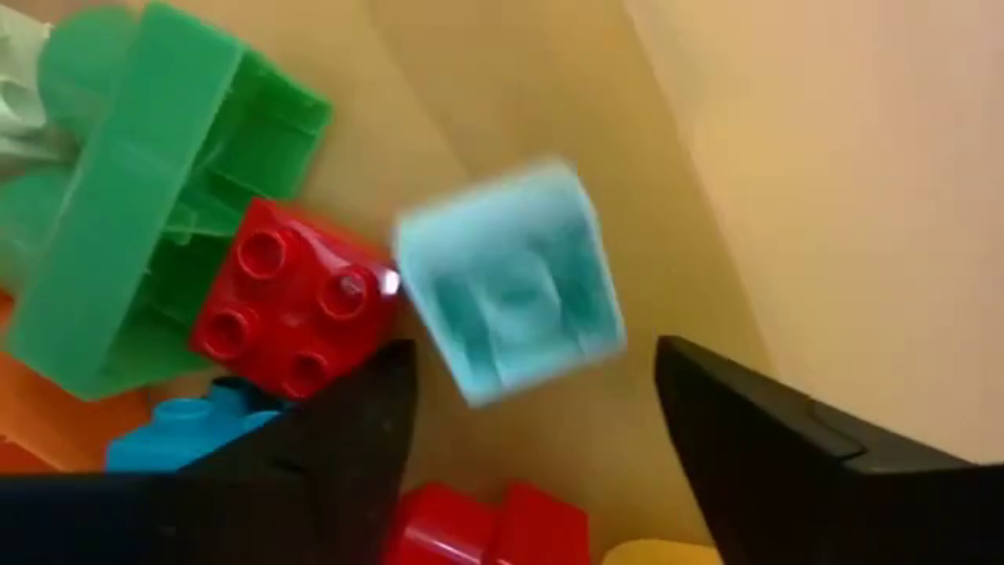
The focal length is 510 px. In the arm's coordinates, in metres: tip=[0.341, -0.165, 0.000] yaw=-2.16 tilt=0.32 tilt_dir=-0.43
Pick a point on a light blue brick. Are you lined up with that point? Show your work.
Light blue brick: pixel (510, 283)
Spot straight below the gripper: (548, 368)
Offset right in the image: about -0.007 m
Offset up in the image: about 0.019 m
Image right, in the arm's axes = (cos(yaw), sin(yaw)) = (cos(-2.16), sin(-2.16)) = (-0.556, -0.831)
Image up, in the arm's axes = (-sin(yaw), cos(yaw)) = (0.831, -0.556)
Move = offset right * image right + offset up * image up = -0.007 * (-0.556, -0.831) + 0.019 * (0.831, -0.556) = (0.020, -0.005) m
Goal = tip + move = (0.341, -0.165) + (0.020, -0.005) = (0.361, -0.170) m
Distance to move = sqrt(0.020^2 + (-0.005)^2) = 0.021 m
Lined up (within 0.02 m)? 0.021 >= 0.02, so no
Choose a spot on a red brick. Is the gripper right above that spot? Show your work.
Red brick: pixel (291, 314)
Spot straight below the gripper: (548, 368)
Offset right in the image: about -0.047 m
Offset up in the image: about 0.013 m
Image right, in the arm's axes = (cos(yaw), sin(yaw)) = (cos(-2.16), sin(-2.16)) = (-0.556, -0.831)
Image up, in the arm's axes = (-sin(yaw), cos(yaw)) = (0.831, -0.556)
Move = offset right * image right + offset up * image up = -0.047 * (-0.556, -0.831) + 0.013 * (0.831, -0.556) = (0.037, 0.032) m
Goal = tip + move = (0.341, -0.165) + (0.037, 0.032) = (0.378, -0.133) m
Distance to move = sqrt(0.037^2 + 0.032^2) = 0.049 m
Lined up (within 0.02 m)? 0.049 >= 0.02, so no
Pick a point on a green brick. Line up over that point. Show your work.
Green brick: pixel (141, 204)
Spot straight below the gripper: (548, 368)
Offset right in the image: about -0.066 m
Offset up in the image: about 0.032 m
Image right, in the arm's axes = (cos(yaw), sin(yaw)) = (cos(-2.16), sin(-2.16)) = (-0.556, -0.831)
Image up, in the arm's axes = (-sin(yaw), cos(yaw)) = (0.831, -0.556)
Move = offset right * image right + offset up * image up = -0.066 * (-0.556, -0.831) + 0.032 * (0.831, -0.556) = (0.063, 0.037) m
Goal = tip + move = (0.341, -0.165) + (0.063, 0.037) = (0.404, -0.128) m
Distance to move = sqrt(0.063^2 + 0.037^2) = 0.073 m
Lined up before the move (within 0.02 m)? 0.073 >= 0.02, so no
